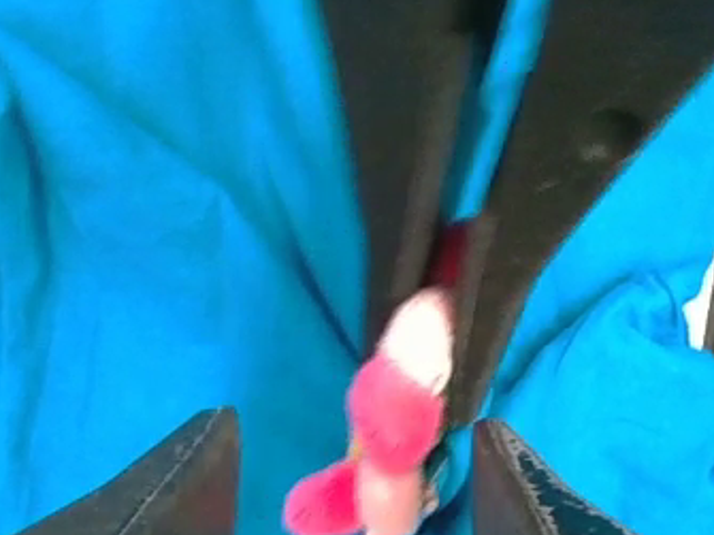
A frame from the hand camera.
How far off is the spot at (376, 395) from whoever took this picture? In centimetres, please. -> around 14.5 centimetres
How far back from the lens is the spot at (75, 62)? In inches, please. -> around 10.0 inches
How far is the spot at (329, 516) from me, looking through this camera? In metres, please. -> around 0.162 metres
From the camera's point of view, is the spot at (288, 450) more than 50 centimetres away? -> nope
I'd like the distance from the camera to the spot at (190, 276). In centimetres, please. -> around 25.3 centimetres
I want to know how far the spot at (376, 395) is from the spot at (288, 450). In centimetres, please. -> around 12.0 centimetres
